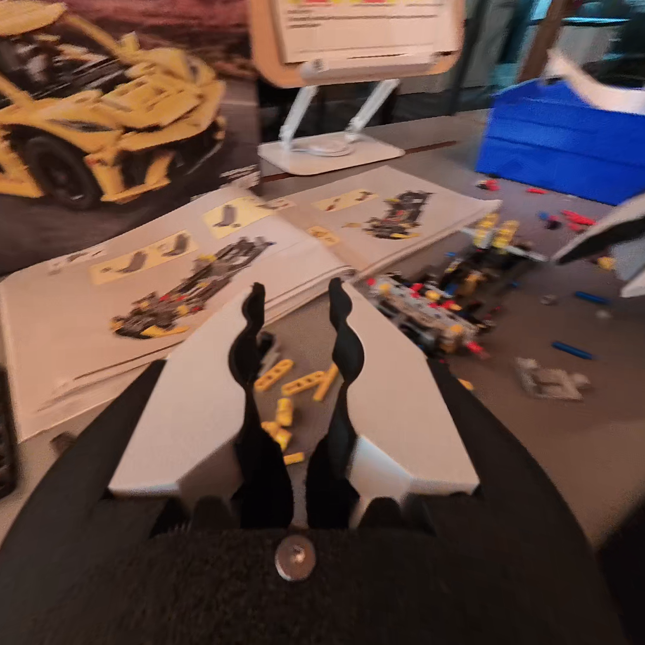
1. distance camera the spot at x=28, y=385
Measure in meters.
0.211 meters
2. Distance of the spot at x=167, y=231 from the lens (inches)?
13.6 inches
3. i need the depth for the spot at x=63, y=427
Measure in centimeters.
19.3 centimeters
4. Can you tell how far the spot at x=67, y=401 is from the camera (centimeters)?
20.5 centimeters
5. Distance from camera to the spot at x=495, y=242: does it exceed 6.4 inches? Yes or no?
yes
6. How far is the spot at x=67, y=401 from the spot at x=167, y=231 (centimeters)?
20.4 centimeters
